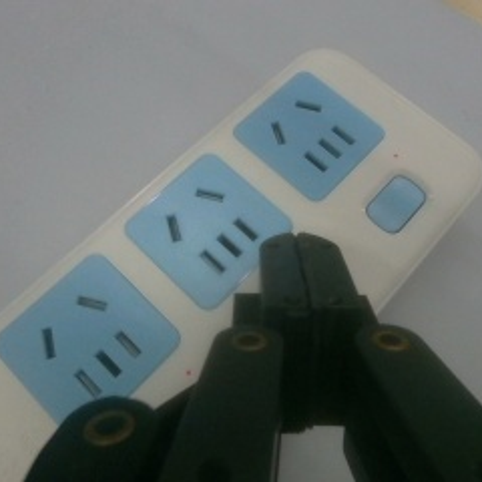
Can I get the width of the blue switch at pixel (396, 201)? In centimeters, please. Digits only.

1.1

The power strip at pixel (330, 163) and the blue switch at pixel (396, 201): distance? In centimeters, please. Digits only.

2.2

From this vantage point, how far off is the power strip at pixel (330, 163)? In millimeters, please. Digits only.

127

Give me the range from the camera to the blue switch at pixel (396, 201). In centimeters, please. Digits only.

12.4

